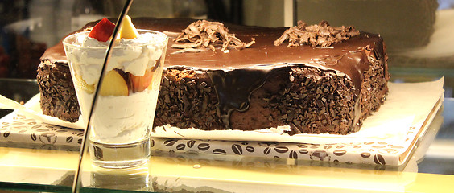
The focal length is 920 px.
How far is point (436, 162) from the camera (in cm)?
68.2
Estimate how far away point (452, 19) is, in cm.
84.4
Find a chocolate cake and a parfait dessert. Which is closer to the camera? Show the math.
Chocolate cake: at (252, 79), depth: about 73.1 cm
Parfait dessert: at (118, 88), depth: about 65.2 cm
Comparison: 65.2 < 73.1
Closer: parfait dessert
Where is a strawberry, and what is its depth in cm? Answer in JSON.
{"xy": [102, 30], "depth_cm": 64.6}
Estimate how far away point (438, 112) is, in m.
0.808
